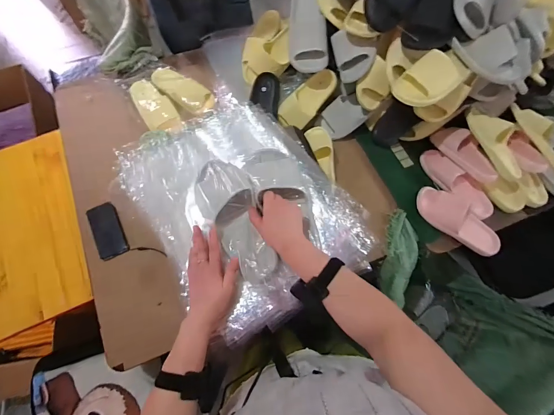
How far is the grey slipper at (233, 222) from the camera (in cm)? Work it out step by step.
Opposite edges: (206, 162), (270, 275)
Real span across the view ≈ 25.7 cm
Apparent span = √((270 - 206)² + (275 - 162)²) = 130 px
Focal length ≈ 290 px
Depth = focal length · real span / apparent span = 290 · 25.7 / 130 = 57.3 cm
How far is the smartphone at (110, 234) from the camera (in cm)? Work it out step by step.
Opposite edges: (98, 205), (116, 256)
Real span across the view ≈ 15.6 cm
Apparent span = √((116 - 98)² + (256 - 205)²) = 54 px
Depth = focal length · real span / apparent span = 290 · 15.6 / 54 = 83.8 cm
